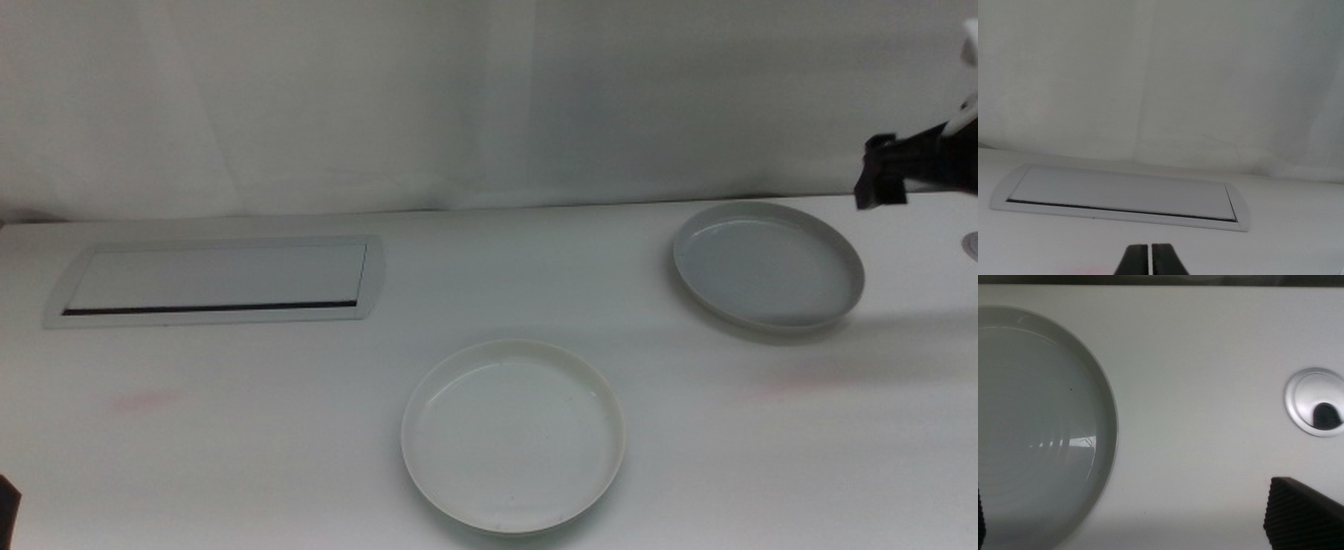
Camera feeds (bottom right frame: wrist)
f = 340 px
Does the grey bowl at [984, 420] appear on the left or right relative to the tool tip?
left
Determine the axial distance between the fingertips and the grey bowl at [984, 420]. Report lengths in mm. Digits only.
138
